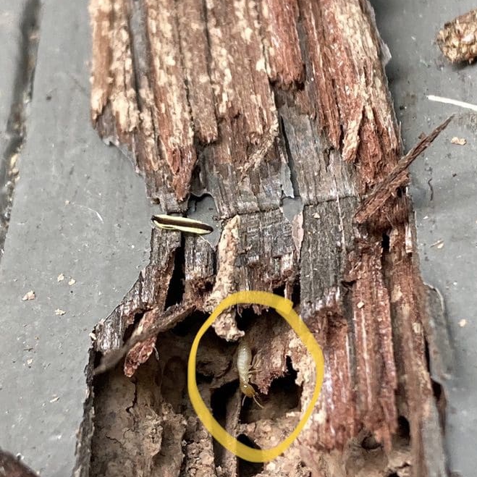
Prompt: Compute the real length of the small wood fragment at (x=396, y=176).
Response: 12 mm

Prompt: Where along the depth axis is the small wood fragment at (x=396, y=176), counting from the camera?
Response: 72 mm

